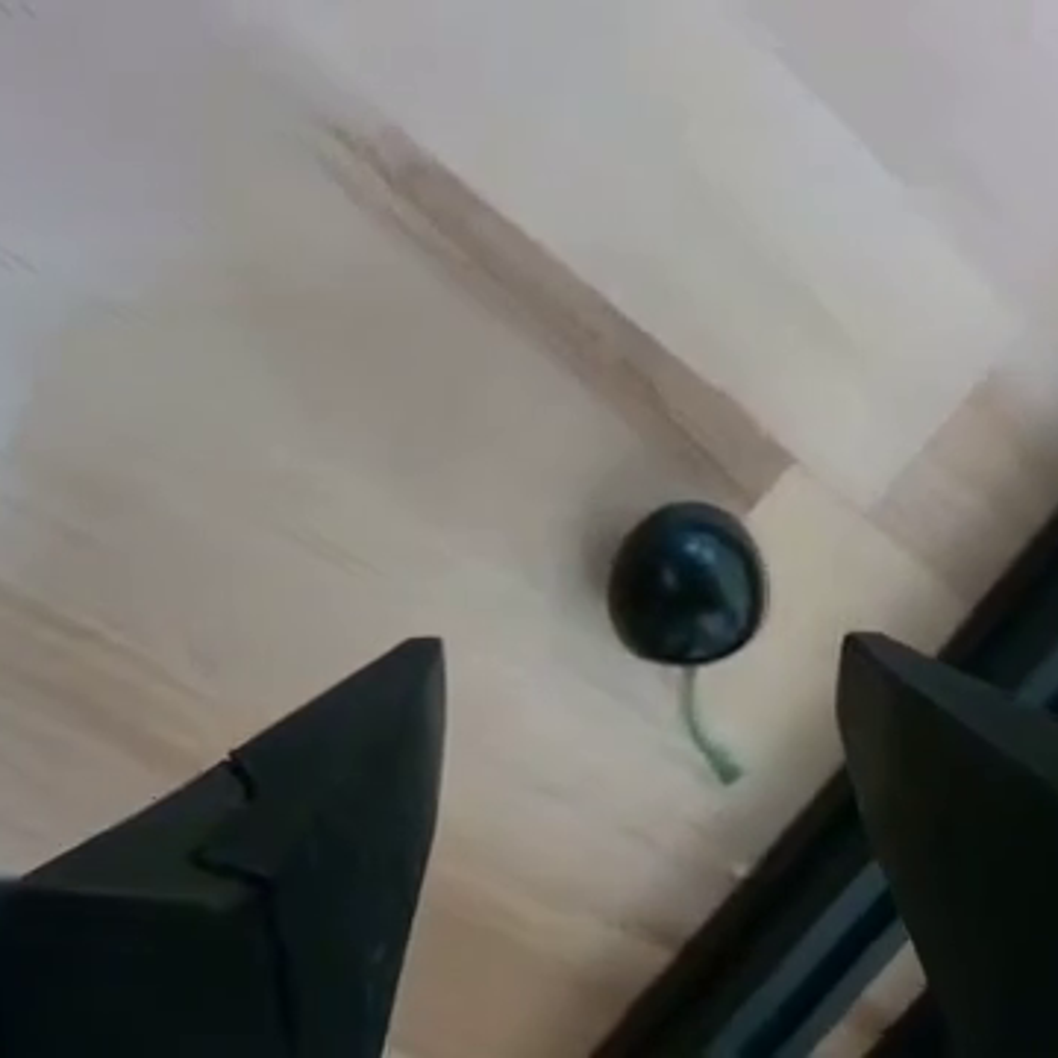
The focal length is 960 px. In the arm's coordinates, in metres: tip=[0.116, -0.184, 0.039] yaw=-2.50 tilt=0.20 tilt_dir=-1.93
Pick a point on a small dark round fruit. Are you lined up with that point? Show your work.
Small dark round fruit: at (686, 568)
Where the gripper would land: (594, 573)
Offset right in the image ≈ 0.012 m
Offset up in the image ≈ 0.003 m
Image right, in the arm's axes = (cos(yaw), sin(yaw)) = (cos(-2.50), sin(-2.50)) = (-0.801, -0.598)
Image up, in the arm's axes = (-sin(yaw), cos(yaw)) = (0.598, -0.801)
Move = offset right * image right + offset up * image up = 0.012 * (-0.801, -0.598) + 0.003 * (0.598, -0.801) = (-0.008, -0.010) m
Goal = tip + move = (0.116, -0.184) + (-0.008, -0.010) = (0.108, -0.194) m
Length of the move = sqrt((-0.008)^2 + (-0.010)^2) = 0.013 m
Lined up (within 0.02 m)? 0.013 < 0.02, so yes
